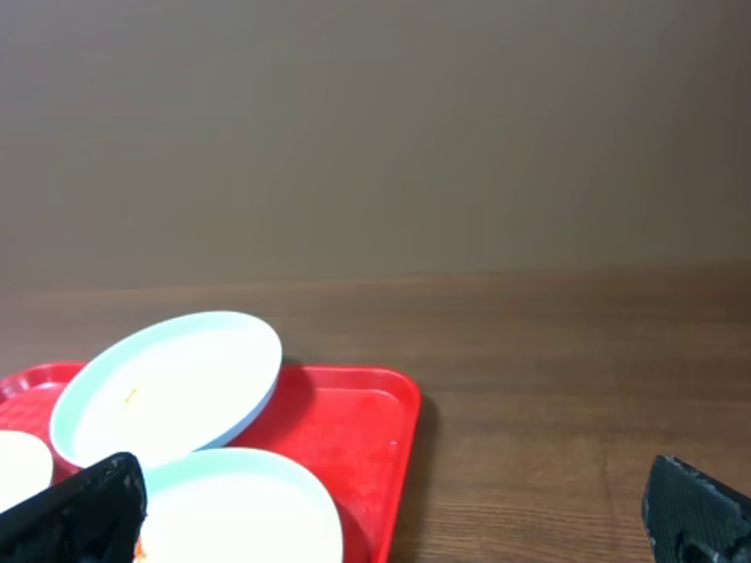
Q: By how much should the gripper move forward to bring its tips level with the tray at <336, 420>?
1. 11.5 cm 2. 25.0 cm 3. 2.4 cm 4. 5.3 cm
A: 2.
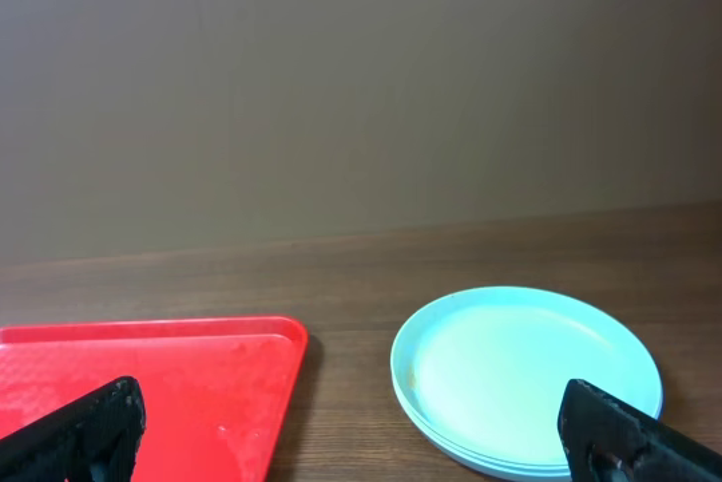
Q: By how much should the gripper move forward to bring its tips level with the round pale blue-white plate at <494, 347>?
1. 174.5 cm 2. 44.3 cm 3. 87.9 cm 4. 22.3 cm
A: 4.
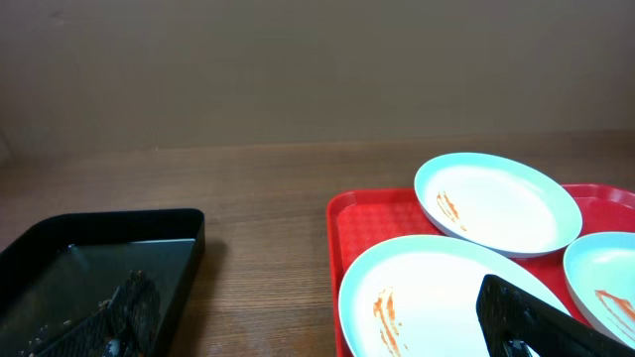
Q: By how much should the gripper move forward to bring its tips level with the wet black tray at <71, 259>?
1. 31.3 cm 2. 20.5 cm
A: 2.
